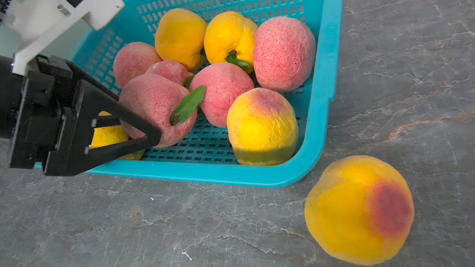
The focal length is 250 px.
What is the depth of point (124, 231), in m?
0.313
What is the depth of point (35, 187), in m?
0.413
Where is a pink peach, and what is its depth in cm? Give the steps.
Location: (226, 81)
Edges: (203, 111), (235, 65)
Size in the image = sqrt((235 - 203)^2 + (111 - 65)^2) = 56 px
True size: about 6.4 cm
Distance = focal length * true size / size in the image = 250 * 6.4 / 56 = 28.6 cm
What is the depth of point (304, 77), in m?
0.301
